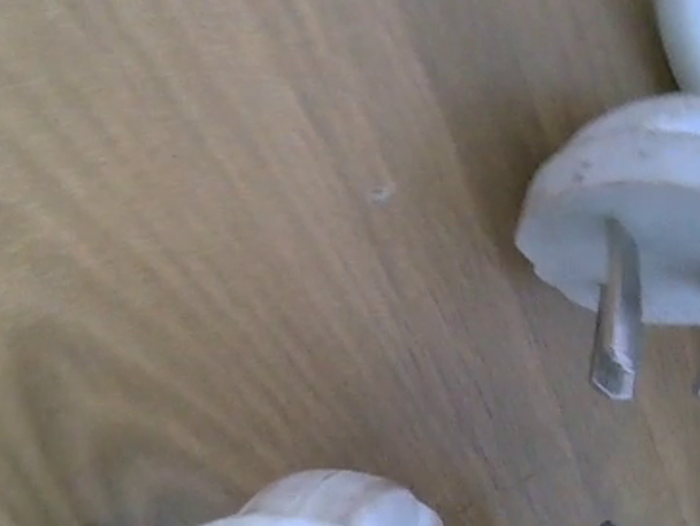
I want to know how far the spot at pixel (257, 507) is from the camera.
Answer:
I'd estimate 8.8 cm.
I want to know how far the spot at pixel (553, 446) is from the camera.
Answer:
I'd estimate 13.0 cm.
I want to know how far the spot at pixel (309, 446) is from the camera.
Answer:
I'd estimate 10.6 cm.
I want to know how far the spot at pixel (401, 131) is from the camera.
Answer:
I'd estimate 10.1 cm.
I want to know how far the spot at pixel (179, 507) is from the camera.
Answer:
I'd estimate 9.9 cm.
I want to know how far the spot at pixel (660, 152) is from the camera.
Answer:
I'd estimate 8.8 cm.
